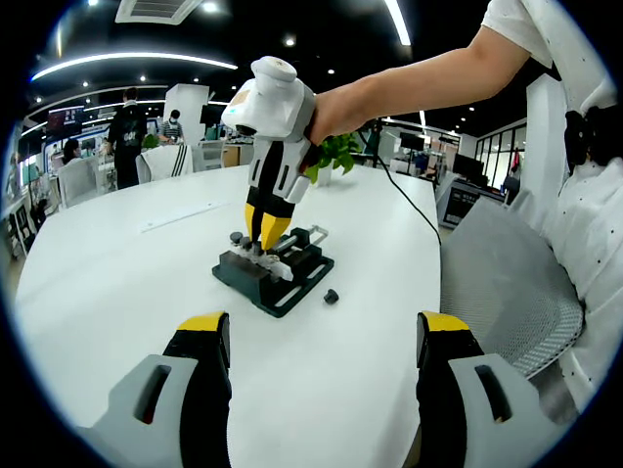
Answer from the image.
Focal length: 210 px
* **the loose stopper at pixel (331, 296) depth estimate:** 263 millimetres.
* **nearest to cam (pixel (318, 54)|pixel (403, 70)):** Pixel (403, 70).
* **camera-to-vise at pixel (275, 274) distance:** 254 millimetres.
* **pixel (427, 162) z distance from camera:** 4236 millimetres.
